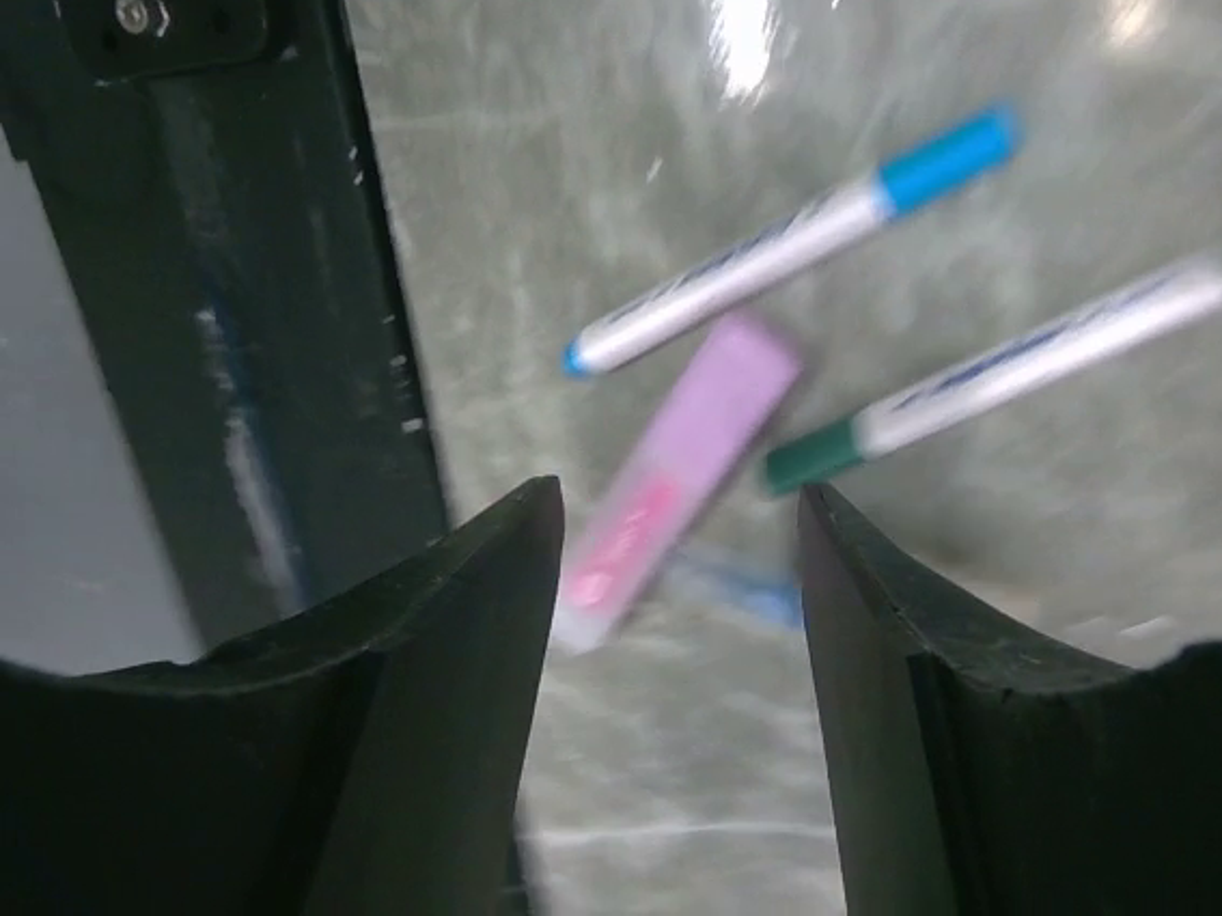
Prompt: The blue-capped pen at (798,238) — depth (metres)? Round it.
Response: Approximately 0.20m.

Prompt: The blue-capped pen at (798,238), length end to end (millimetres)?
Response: Somewhere around 122mm.

